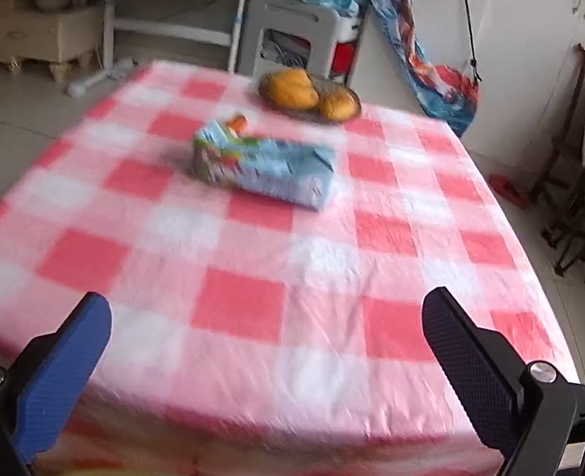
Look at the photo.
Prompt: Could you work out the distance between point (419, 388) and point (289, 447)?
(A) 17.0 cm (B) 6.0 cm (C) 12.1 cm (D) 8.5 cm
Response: D

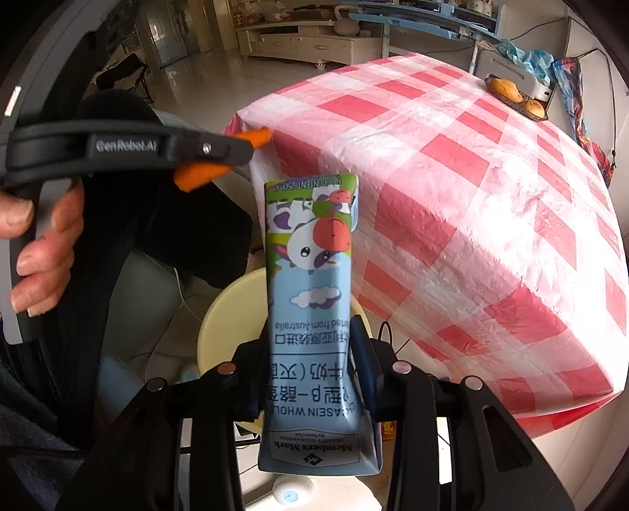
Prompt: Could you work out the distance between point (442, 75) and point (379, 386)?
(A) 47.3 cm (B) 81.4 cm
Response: A

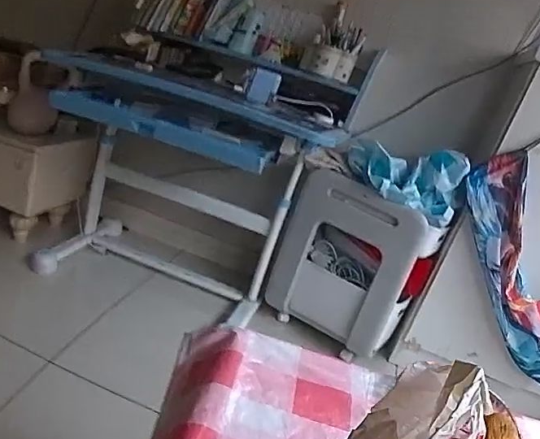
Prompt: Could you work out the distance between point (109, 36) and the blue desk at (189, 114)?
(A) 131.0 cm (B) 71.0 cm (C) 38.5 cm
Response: B

